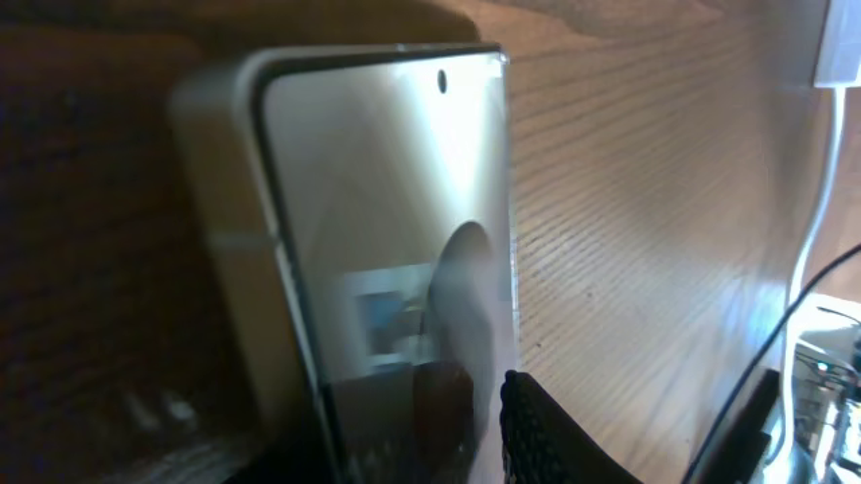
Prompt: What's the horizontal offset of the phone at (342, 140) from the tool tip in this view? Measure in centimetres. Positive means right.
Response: -1.3

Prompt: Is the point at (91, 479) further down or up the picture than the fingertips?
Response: down

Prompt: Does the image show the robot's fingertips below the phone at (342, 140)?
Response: yes

